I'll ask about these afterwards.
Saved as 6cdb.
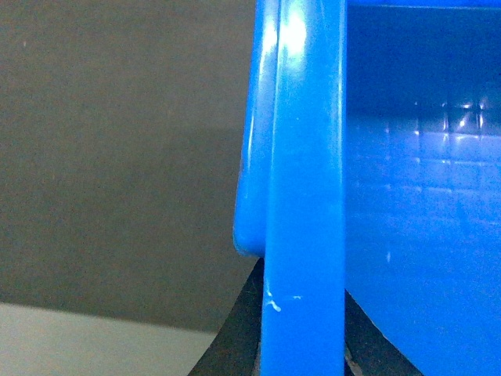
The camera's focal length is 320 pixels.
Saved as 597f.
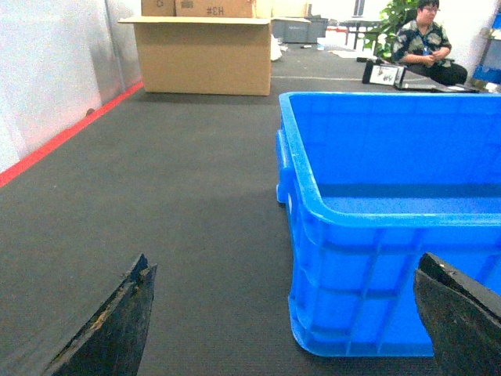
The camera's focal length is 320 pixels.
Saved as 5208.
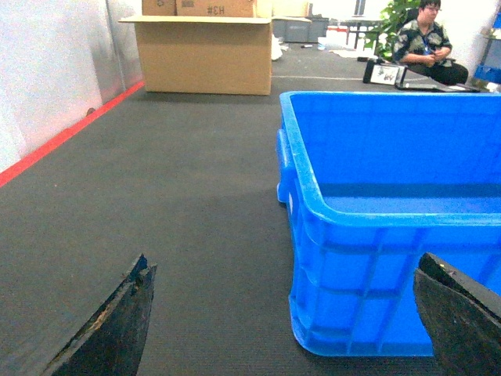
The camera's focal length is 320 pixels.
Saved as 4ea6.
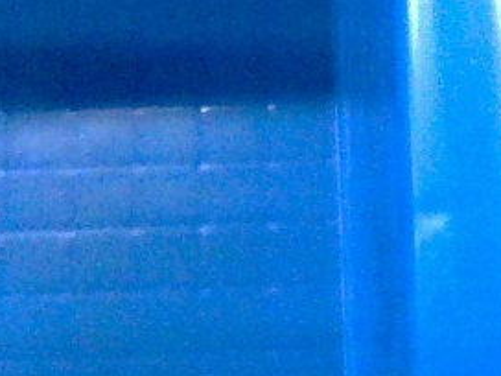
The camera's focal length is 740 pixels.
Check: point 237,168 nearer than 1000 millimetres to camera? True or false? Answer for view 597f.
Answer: true
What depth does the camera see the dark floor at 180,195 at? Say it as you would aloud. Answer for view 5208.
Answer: five hundred fifty-two millimetres
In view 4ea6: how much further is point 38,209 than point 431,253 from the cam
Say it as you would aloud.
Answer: one hundred eighty-five millimetres
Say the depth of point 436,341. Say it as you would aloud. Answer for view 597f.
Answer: ninety-two millimetres
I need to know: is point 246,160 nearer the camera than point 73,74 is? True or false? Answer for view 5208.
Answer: true
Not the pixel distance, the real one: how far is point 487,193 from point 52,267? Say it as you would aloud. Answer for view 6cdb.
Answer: three hundred ninety-seven millimetres
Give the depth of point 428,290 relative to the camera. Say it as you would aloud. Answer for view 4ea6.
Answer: seventy-four millimetres
